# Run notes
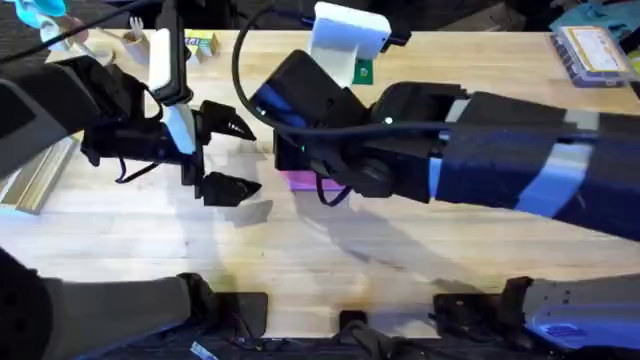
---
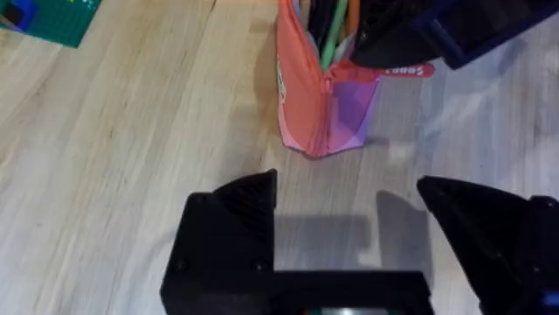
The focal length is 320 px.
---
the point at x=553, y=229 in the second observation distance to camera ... 0.151m
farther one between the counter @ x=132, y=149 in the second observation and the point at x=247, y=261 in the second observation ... The counter @ x=132, y=149 in the second observation
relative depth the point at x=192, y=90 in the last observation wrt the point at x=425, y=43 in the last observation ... 0.177m
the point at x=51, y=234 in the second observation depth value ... 0.281m
